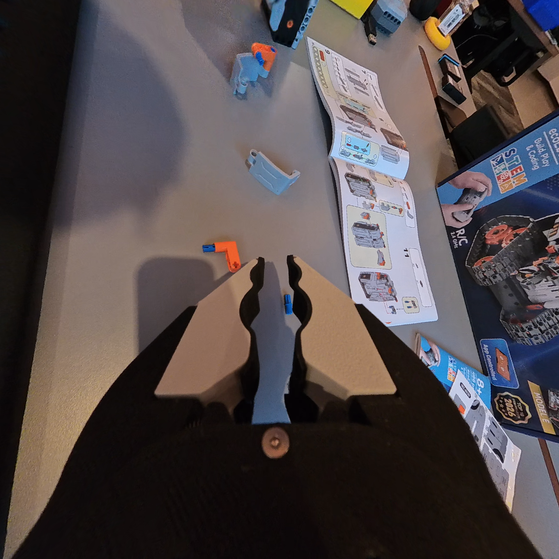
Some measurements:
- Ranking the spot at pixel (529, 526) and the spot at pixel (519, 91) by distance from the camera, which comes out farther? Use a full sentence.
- From the camera's viewpoint, the farther of the spot at pixel (529, 526) and the spot at pixel (519, 91) is the spot at pixel (519, 91).
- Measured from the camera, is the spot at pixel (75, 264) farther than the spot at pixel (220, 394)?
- Yes
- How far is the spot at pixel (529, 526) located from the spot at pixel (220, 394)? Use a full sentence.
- Going straight from the spot at pixel (529, 526) to the spot at pixel (220, 394) covers 414 mm.
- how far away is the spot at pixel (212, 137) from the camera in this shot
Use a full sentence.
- From the viewpoint of this photo, the spot at pixel (212, 137) is 199 mm away.
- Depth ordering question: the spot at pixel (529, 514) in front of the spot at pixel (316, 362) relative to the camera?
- No
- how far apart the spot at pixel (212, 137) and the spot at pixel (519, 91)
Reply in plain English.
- Straight-line distance, the spot at pixel (212, 137) to the spot at pixel (519, 91): 6096 mm.
